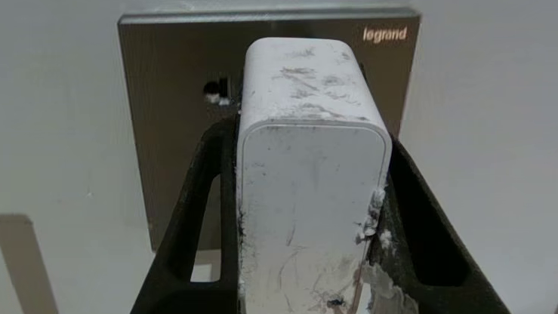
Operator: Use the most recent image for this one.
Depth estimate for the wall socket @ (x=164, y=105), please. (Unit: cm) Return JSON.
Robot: {"estimate_cm": 15.5}
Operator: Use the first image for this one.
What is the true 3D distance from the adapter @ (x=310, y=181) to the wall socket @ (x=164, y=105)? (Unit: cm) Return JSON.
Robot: {"estimate_cm": 6.7}
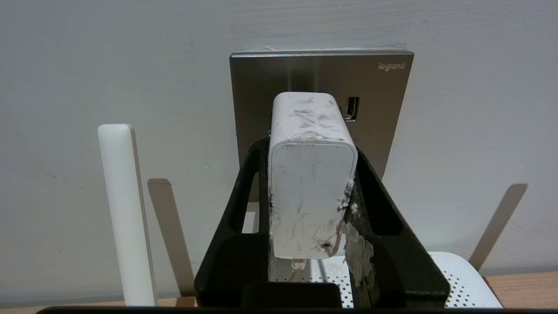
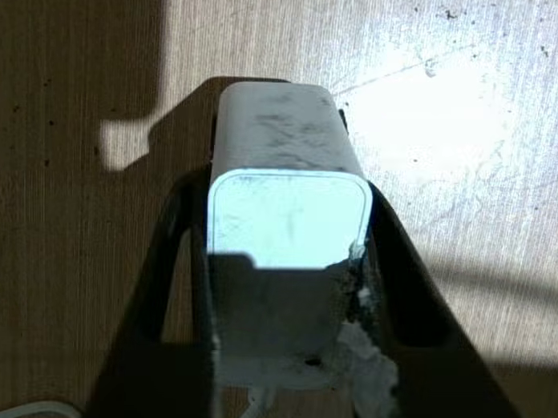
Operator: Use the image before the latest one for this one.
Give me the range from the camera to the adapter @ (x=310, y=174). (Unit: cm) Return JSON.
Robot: {"estimate_cm": 10.2}
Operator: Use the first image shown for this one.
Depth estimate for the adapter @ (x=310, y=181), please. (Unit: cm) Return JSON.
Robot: {"estimate_cm": 10.8}
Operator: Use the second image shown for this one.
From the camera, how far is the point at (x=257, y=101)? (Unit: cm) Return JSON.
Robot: {"estimate_cm": 14.5}
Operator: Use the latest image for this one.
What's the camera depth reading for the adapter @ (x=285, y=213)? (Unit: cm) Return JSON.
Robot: {"estimate_cm": 10.6}
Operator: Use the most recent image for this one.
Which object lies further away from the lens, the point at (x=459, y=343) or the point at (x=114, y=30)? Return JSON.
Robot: {"estimate": "point at (x=114, y=30)"}
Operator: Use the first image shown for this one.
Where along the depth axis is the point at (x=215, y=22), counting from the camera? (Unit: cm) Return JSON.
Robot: {"estimate_cm": 14.3}
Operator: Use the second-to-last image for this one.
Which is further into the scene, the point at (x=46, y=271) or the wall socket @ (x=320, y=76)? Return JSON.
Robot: {"estimate": "point at (x=46, y=271)"}
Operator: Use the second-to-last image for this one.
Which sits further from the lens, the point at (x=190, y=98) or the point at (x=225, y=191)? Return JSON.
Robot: {"estimate": "point at (x=225, y=191)"}
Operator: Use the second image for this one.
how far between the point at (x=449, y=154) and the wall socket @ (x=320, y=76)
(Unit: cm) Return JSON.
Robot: {"estimate_cm": 10.5}
